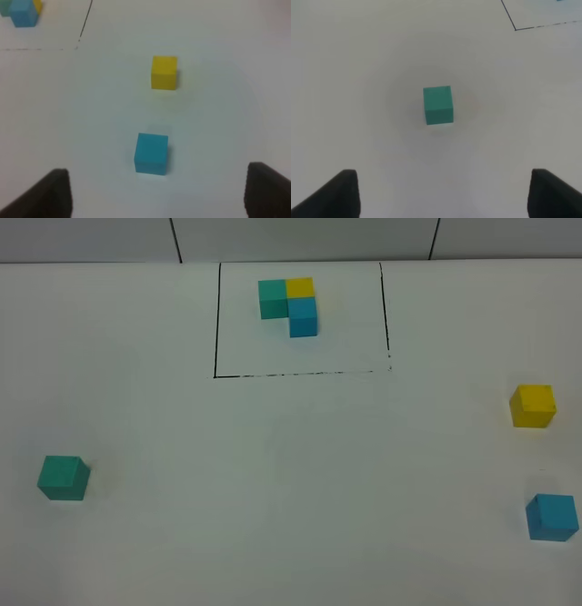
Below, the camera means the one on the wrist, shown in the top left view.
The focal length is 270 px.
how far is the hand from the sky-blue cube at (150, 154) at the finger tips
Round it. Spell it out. twenty-two centimetres
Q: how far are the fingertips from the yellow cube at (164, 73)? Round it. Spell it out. thirty-two centimetres
